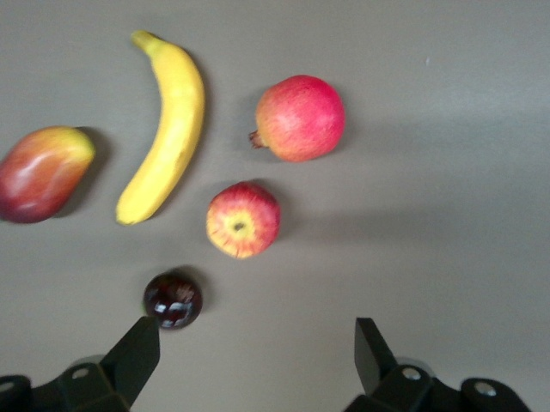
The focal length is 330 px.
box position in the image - Not found
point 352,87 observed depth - 32.8 cm
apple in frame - Y
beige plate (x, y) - Not in frame
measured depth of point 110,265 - 38.1 cm
